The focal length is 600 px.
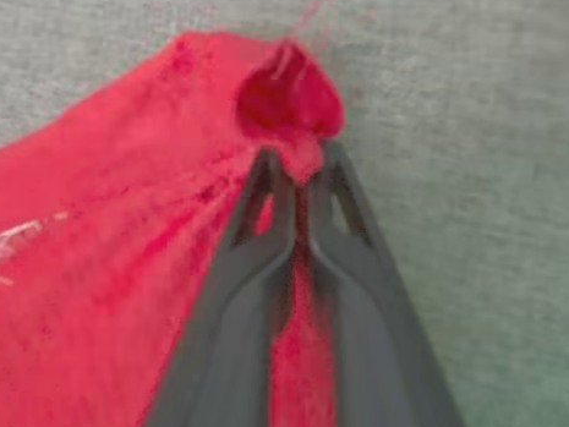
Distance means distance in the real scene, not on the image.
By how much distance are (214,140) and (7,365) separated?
0.06 meters

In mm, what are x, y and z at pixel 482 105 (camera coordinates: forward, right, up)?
(108, 37, 20)

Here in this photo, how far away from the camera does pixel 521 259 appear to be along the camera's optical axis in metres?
0.11

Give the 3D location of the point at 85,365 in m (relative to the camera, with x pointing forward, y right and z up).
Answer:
(0.121, -0.038, -0.029)

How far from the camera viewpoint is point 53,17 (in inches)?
4.89

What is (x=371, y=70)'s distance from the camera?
0.366 feet

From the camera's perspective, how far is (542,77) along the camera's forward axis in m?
0.11

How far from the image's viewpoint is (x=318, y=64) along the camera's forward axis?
10.4 centimetres

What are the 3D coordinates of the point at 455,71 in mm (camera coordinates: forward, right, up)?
(109, 32, 27)

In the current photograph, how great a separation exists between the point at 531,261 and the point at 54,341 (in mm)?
92

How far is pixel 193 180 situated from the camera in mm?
112

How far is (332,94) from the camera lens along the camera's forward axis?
0.11 metres

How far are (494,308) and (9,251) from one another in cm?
9.6

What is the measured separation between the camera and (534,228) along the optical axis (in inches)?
4.24

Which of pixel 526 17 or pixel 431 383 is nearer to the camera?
pixel 431 383

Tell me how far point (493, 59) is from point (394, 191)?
0.03 meters

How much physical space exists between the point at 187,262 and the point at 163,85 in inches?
1.33

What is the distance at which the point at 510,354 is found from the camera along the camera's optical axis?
0.361ft

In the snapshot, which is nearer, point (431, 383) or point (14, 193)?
point (431, 383)
